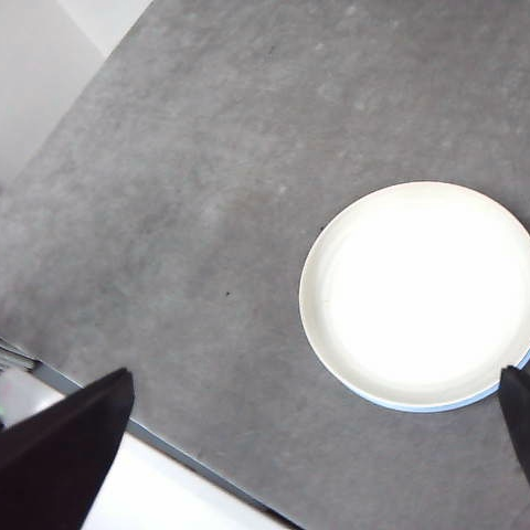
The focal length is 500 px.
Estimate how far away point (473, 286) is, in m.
0.43
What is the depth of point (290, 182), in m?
0.56
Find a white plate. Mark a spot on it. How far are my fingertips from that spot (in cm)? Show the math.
Where the fingertips would meet: pixel (319, 383), depth ≈ 12.3 cm
White plate: pixel (425, 284), depth ≈ 44.2 cm
Forward = object depth - fingertip depth = 44.2 - 12.3 = 31.9 cm
Right of the fingertips ≈ 9.7 cm
Down from the fingertips ≈ -1.1 cm
Distance = sqrt(forward^2 + right^2 + down^2) = sqrt(31.9^2 + 9.7^2 + (-1.1)^2) = 33.4 cm
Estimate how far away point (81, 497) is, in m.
0.10
